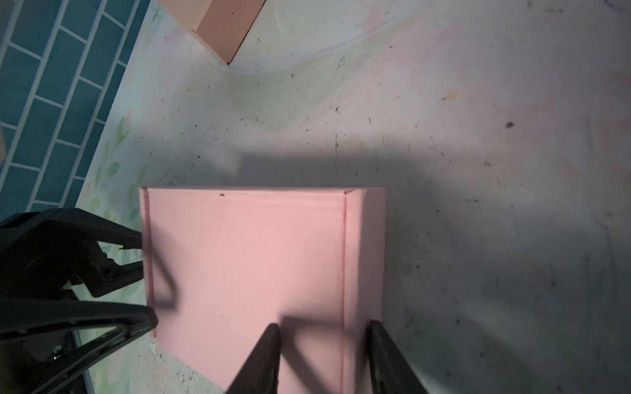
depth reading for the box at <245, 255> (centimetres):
11
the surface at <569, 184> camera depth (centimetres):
10
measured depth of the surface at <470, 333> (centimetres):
11
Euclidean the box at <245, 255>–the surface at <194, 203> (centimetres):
5
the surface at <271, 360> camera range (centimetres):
8
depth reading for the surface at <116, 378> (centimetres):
26
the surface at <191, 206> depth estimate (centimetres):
13
